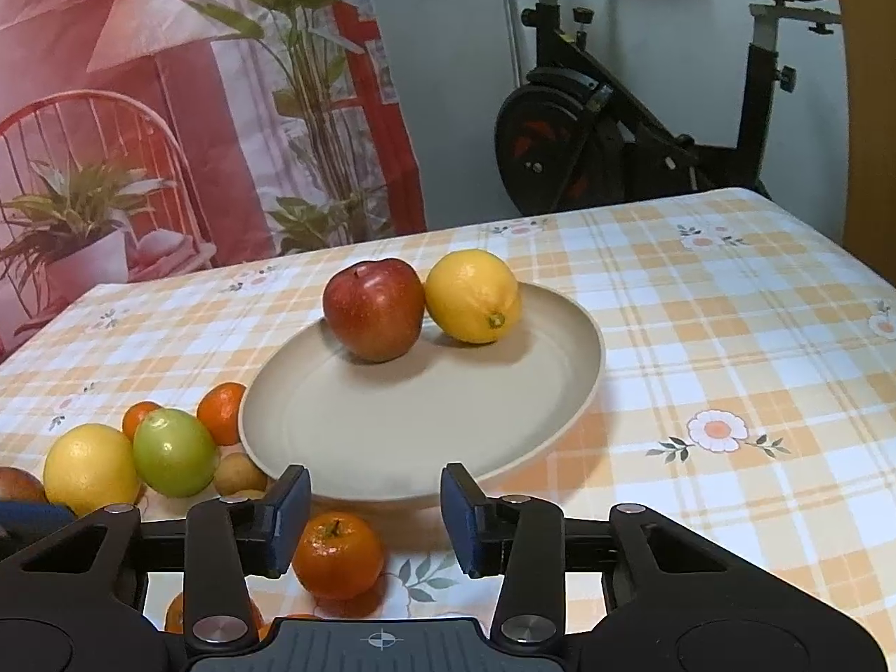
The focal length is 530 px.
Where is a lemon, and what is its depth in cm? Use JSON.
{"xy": [471, 291], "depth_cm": 28.5}
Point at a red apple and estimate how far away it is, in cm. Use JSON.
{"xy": [373, 303], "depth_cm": 29.0}
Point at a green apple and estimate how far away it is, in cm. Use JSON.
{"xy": [175, 449], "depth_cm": 25.0}
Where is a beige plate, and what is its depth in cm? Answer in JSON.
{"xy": [373, 433], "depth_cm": 27.0}
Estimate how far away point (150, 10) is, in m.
0.659
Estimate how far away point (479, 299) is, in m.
0.282
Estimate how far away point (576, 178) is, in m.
1.250
